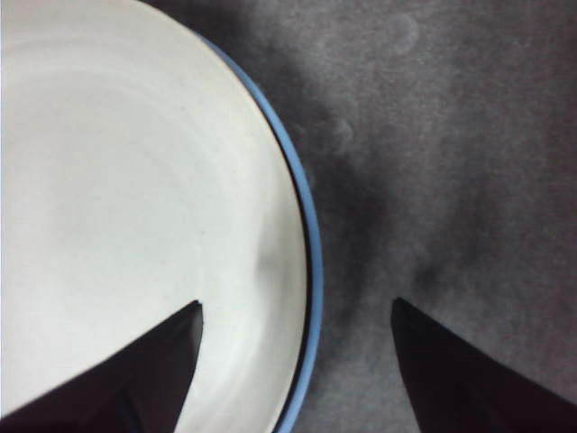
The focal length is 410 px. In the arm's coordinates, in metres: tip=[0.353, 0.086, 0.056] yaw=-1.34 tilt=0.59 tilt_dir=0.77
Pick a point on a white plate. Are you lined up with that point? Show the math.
White plate: at (149, 198)
Going straight down, the gripper lands at: (301, 312)
Offset right in the picture ≈ -0.067 m
Offset up in the picture ≈ 0.040 m
Picture right, in the arm's axes = (cos(yaw), sin(yaw)) = (cos(-1.34), sin(-1.34)) = (0.229, -0.973)
Picture up, in the arm's axes = (-sin(yaw), cos(yaw)) = (0.973, 0.229)
Move = offset right * picture right + offset up * picture up = -0.067 * (0.229, -0.973) + 0.040 * (0.973, 0.229) = (0.024, 0.074) m
Target = tip + move = (0.353, 0.086) + (0.024, 0.074) = (0.377, 0.160) m
Length of the move = sqrt(0.024^2 + 0.074^2) = 0.078 m
Lined up (within 0.02 m)? 0.078 >= 0.02, so no
